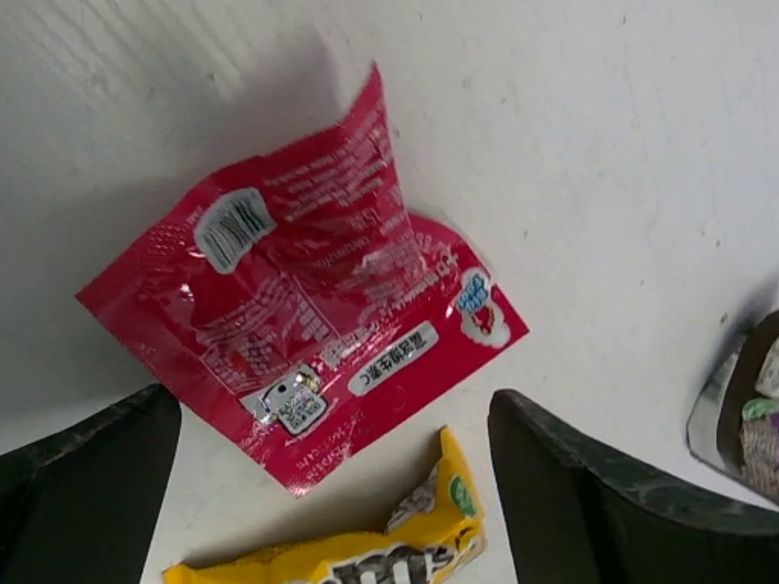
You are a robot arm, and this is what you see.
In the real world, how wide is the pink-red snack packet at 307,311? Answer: The pink-red snack packet at 307,311: about 0.079 m.
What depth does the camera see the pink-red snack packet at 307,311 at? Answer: The camera is 0.148 m from the pink-red snack packet at 307,311.
